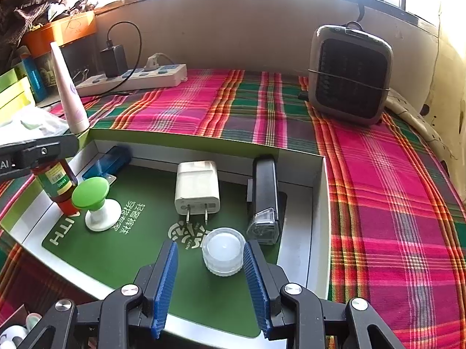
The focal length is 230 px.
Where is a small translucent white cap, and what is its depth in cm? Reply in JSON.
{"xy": [223, 245], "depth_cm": 13.5}
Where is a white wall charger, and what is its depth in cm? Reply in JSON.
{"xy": [196, 185], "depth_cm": 16.8}
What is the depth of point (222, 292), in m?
0.132
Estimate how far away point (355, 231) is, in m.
0.153
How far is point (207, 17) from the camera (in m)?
0.416
